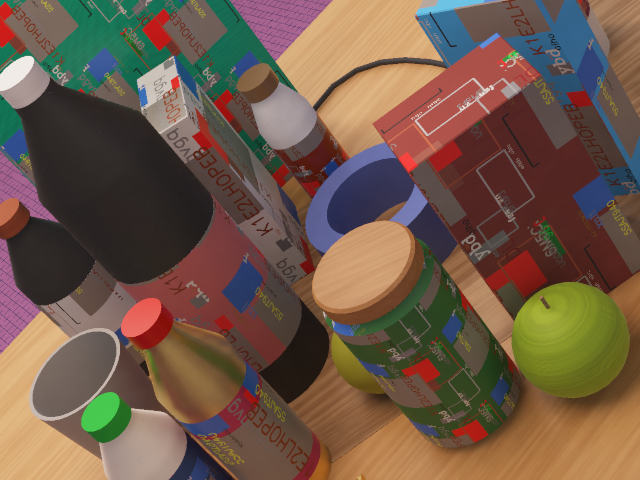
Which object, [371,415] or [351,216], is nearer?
[371,415]

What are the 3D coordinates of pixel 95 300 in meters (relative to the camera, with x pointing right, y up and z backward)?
(-0.173, -0.047, -1.048)

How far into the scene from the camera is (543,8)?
83.7 centimetres

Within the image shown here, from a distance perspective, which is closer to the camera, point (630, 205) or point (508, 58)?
point (508, 58)

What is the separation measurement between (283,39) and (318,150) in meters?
1.930

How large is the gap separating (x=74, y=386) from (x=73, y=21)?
274 millimetres

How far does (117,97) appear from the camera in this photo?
1065 mm

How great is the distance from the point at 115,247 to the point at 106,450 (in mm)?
130

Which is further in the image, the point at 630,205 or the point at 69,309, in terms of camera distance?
the point at 69,309

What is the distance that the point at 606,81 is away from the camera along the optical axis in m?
0.898

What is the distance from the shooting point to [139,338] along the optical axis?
0.821 meters

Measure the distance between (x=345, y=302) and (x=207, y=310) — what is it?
0.159 metres

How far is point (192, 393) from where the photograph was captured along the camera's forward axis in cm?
83.8

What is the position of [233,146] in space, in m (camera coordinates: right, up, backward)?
(-0.067, 0.072, -1.051)

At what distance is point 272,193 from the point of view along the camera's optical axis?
3.563ft

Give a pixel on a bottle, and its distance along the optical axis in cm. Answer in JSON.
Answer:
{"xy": [224, 399], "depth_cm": 84.7}

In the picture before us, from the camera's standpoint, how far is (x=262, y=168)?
1105 millimetres

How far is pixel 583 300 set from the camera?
2.677ft
